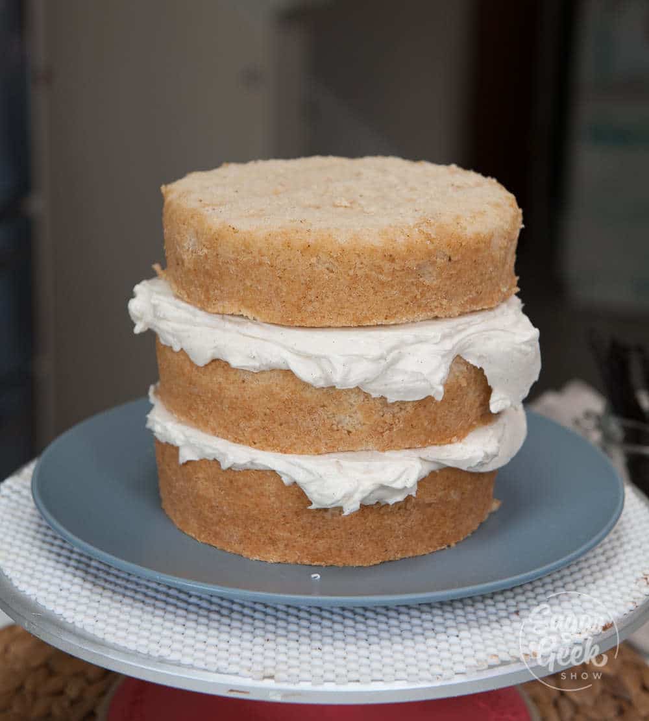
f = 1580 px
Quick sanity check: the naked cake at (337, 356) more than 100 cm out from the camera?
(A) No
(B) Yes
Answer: A
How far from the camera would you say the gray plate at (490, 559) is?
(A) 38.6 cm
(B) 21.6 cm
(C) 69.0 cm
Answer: C
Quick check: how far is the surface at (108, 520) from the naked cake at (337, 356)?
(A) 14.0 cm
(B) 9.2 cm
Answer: A
